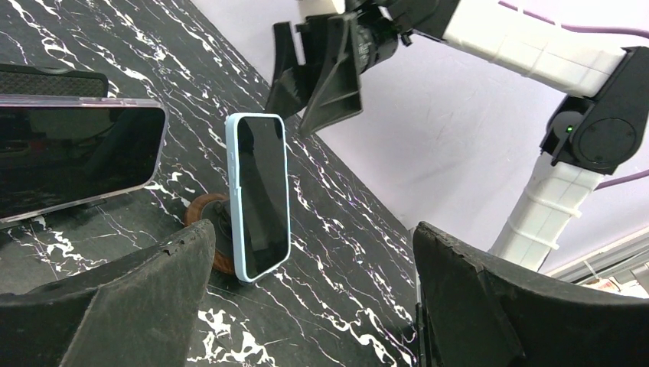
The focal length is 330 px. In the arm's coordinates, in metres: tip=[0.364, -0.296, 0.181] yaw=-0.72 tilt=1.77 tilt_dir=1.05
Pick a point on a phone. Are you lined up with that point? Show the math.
Phone: pixel (256, 135)
Spot straight below the gripper: (140, 364)
Offset right in the picture ≈ -0.018 m, after correcting for the viewing angle (in raw pixels, the point is right of the landing spot)
Offset up in the picture ≈ 0.153 m
Picture right, in the arm's axes = (cos(yaw), sin(yaw)) = (cos(-0.72), sin(-0.72)) = (0.752, -0.659)
Picture up, in the arm's axes = (-sin(yaw), cos(yaw)) = (0.659, 0.752)
Move = offset right · picture right + offset up · picture up = -0.018 · (0.752, -0.659) + 0.153 · (0.659, 0.752) = (0.087, 0.127) m
Target = tip + move = (0.364, -0.296) + (0.087, 0.127) = (0.451, -0.169) m
Length of the move = √(0.087² + 0.127²) = 0.154 m
Lined up (within 0.02 m)? 0.154 ≥ 0.02, so no
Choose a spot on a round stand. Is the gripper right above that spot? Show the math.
Round stand: pixel (210, 206)
Spot straight below the gripper: (140, 364)
Offset right in the picture ≈ -0.003 m
Offset up in the picture ≈ 0.155 m
Picture right, in the arm's axes = (cos(yaw), sin(yaw)) = (cos(-0.72), sin(-0.72)) = (0.752, -0.659)
Picture up, in the arm's axes = (-sin(yaw), cos(yaw)) = (0.659, 0.752)
Move = offset right · picture right + offset up · picture up = -0.003 · (0.752, -0.659) + 0.155 · (0.659, 0.752) = (0.100, 0.119) m
Target = tip + move = (0.364, -0.296) + (0.100, 0.119) = (0.464, -0.177) m
Length of the move = √(0.100² + 0.119²) = 0.155 m
Lined up (within 0.02 m)? 0.155 ≥ 0.02, so no
